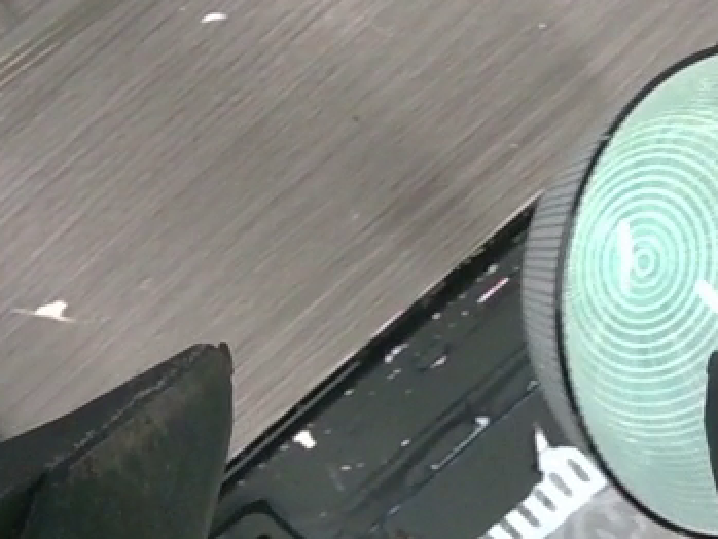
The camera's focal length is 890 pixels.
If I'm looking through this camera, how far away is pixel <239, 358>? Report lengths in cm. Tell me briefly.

Roughly 39.9 centimeters.

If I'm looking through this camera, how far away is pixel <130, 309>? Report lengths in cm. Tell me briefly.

Roughly 38.8 centimeters.

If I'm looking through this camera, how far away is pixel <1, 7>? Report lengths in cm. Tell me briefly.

Roughly 35.4 centimeters.

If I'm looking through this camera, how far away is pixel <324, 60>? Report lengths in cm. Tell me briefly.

Roughly 37.1 centimeters.

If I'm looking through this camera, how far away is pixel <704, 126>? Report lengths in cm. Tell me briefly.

Roughly 21.0 centimeters.

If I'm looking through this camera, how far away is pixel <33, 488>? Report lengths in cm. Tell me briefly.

Roughly 8.9 centimeters.

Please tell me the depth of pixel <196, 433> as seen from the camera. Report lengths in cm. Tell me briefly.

Depth: 13.3 centimeters.

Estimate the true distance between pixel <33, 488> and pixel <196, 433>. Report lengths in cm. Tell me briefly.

About 4.5 centimeters apart.

